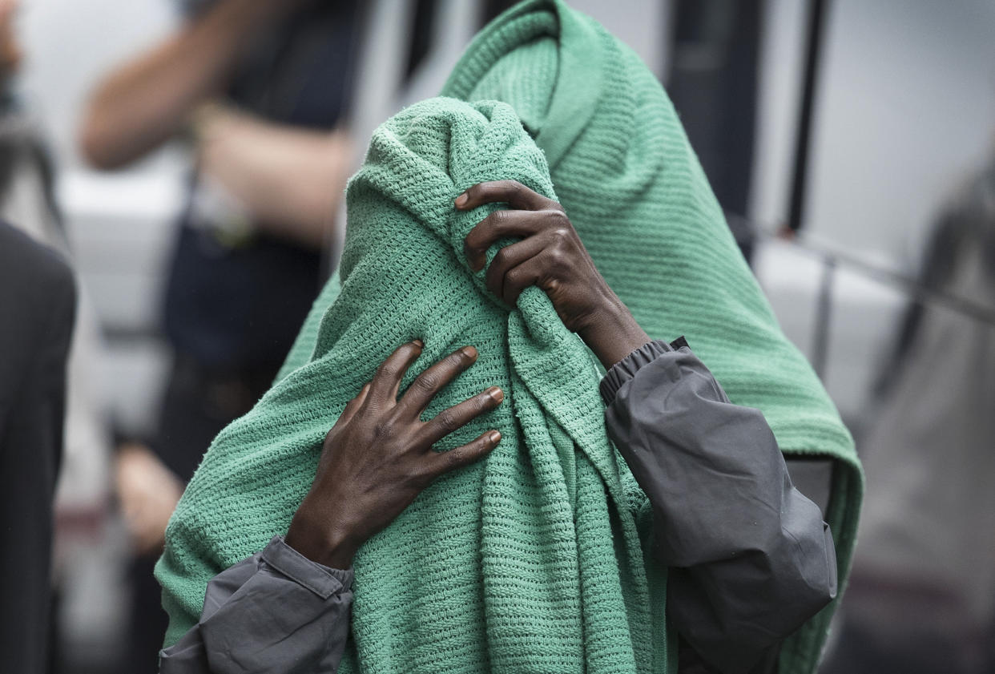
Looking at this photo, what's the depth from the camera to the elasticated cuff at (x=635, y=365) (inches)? 56.0 in.
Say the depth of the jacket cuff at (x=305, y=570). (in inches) 55.4 in.
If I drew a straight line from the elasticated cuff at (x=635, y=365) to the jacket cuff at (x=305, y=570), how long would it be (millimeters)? 315 mm.
